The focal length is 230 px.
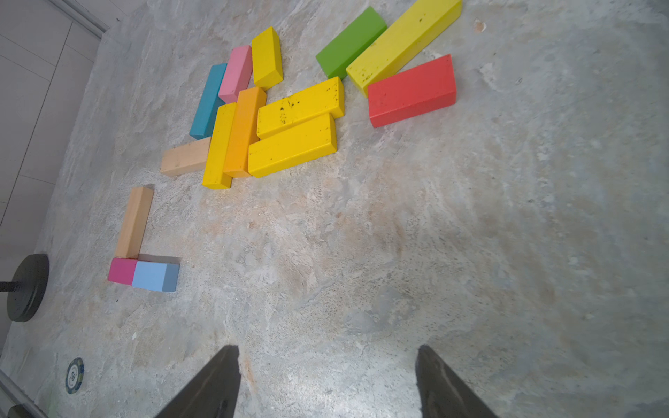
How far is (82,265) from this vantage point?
37.7cm

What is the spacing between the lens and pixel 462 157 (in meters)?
0.163

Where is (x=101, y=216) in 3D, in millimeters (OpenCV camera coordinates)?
(-367, -8, 386)

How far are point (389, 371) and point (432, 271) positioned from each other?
0.068m

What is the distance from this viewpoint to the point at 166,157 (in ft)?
0.998

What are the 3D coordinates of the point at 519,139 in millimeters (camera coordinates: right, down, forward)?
(125, -49, 150)

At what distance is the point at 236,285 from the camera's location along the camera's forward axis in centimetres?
22.8

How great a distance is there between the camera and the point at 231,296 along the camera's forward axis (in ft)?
0.747

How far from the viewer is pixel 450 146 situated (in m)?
0.168

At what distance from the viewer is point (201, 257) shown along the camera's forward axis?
0.258 metres

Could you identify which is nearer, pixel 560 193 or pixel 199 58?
pixel 560 193

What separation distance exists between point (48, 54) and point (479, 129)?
35.23 inches

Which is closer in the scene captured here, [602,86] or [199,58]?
[602,86]

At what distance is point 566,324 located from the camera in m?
0.124

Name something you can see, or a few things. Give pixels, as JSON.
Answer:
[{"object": "round-based stand", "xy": [27, 288]}]

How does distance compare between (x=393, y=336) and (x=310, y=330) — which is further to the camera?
(x=310, y=330)

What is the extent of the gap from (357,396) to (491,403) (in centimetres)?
7.9

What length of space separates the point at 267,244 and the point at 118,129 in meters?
0.426
